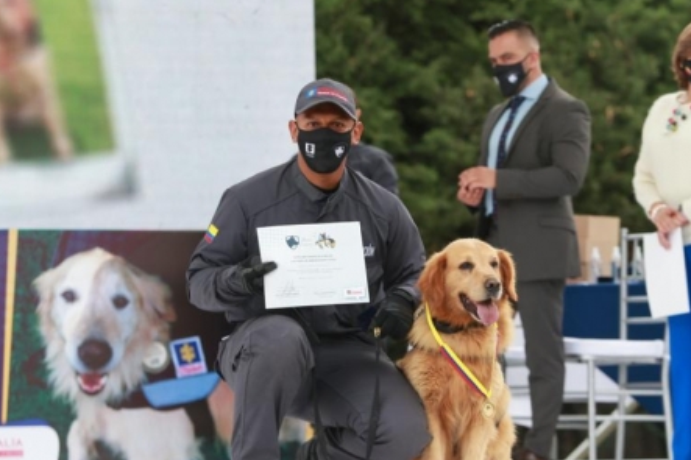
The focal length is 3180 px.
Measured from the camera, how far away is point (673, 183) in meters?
11.9

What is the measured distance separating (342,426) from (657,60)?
35.2 metres

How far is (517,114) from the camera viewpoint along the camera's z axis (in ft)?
42.4

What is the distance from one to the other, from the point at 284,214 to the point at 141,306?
527 cm

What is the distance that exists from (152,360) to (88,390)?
34 centimetres

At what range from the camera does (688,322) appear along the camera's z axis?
11960 mm

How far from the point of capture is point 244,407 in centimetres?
850

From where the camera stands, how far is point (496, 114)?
1311 centimetres

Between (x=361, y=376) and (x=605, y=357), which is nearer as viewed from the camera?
(x=361, y=376)

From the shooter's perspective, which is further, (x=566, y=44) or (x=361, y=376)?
(x=566, y=44)

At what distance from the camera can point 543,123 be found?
502 inches

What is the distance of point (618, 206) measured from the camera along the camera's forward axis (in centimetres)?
4236

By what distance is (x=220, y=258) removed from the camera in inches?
353

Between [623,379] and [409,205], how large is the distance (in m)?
25.1

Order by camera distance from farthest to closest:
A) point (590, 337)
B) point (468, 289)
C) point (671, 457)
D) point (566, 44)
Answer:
point (566, 44), point (590, 337), point (671, 457), point (468, 289)

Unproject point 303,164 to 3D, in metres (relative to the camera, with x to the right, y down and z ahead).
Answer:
(-0.12, -0.19, 9.00)

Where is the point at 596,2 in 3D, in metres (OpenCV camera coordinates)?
(3.45, -3.13, 43.64)

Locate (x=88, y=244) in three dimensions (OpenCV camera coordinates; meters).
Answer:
(-1.15, 0.06, 14.18)

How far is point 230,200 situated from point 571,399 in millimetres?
5878

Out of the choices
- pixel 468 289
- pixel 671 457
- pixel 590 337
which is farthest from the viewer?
pixel 590 337

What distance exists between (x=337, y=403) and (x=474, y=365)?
407 mm

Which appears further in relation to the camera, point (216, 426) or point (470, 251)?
point (216, 426)

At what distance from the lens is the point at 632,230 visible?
139 feet
